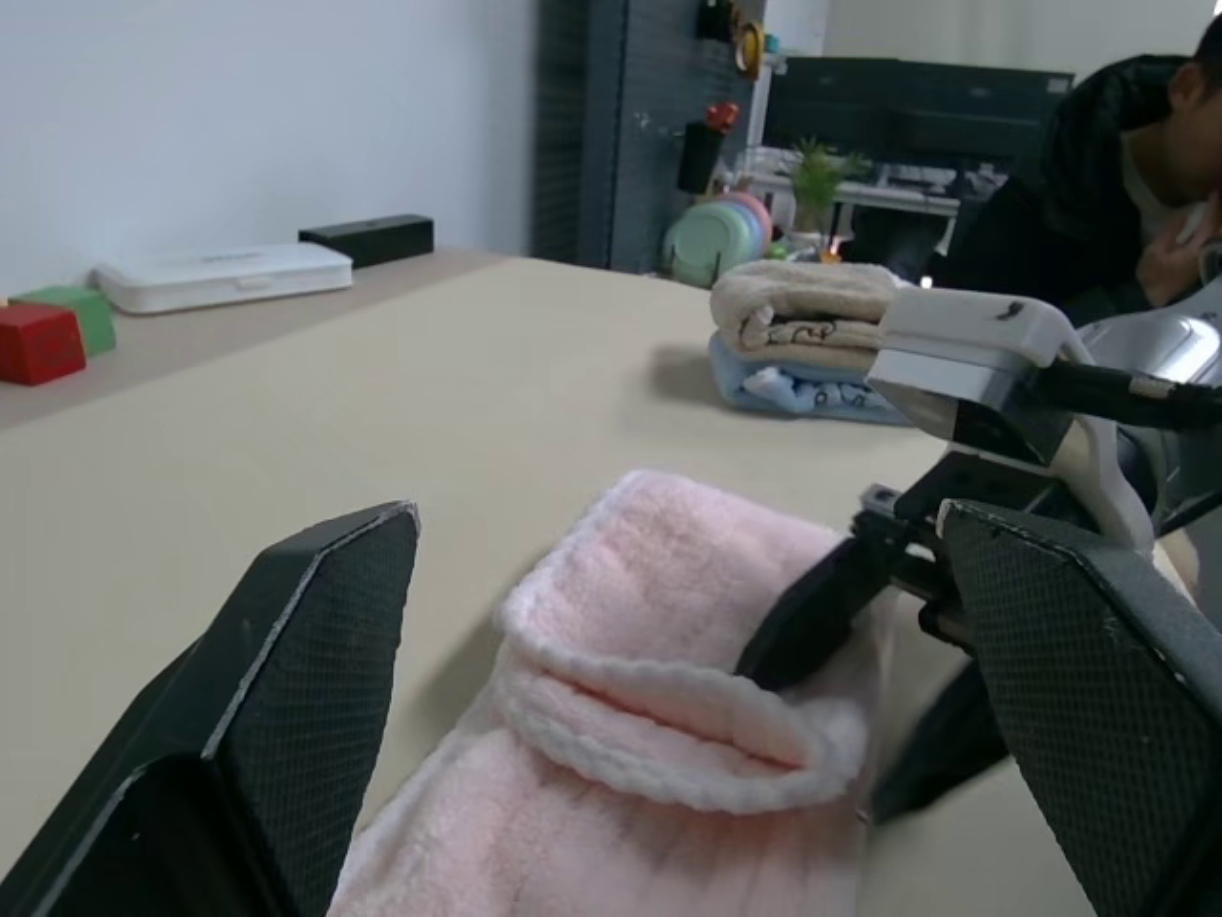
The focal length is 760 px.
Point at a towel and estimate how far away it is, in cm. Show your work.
Pixel: (804, 390)
Endpoints: (800, 415), (813, 365)
Size in pixels = sqrt((813 - 800)^2 + (415 - 365)^2) = 52 px
True size ≈ 3.5 cm
Distance = focal length * true size / size in pixels = 760 * 3.5 / 52 = 51.2 cm
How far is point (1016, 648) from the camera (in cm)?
8.3
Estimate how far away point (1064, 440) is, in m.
0.188
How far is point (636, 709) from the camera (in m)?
0.214
